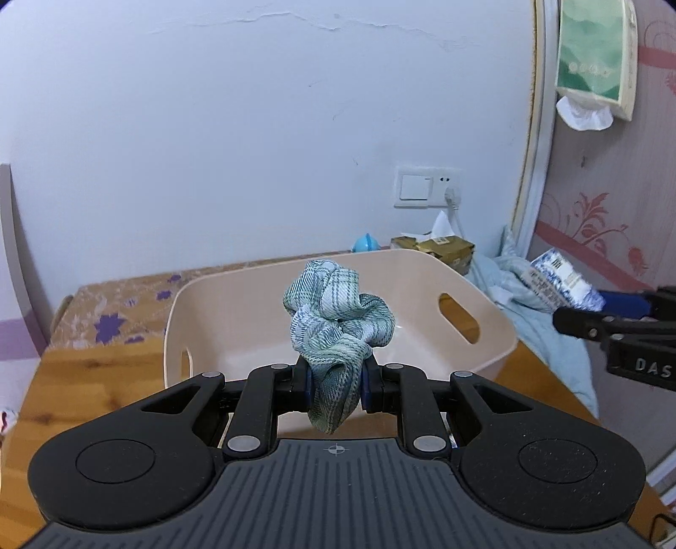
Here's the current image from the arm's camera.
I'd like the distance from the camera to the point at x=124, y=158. Looks like 0.418 m.
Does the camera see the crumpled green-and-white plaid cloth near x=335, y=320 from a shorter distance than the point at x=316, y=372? No.
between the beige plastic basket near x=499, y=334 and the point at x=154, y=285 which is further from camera The point at x=154, y=285 is farther.
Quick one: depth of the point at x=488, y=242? Roughly 0.777 m.
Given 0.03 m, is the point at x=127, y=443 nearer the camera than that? No.
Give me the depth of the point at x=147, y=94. I'd estimate 0.380 m.
